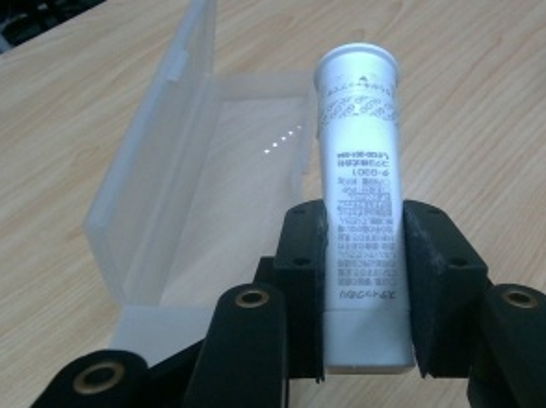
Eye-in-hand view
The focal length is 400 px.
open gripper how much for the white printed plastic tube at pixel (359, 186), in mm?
19 millimetres.

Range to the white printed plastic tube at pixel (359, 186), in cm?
10.1 centimetres.

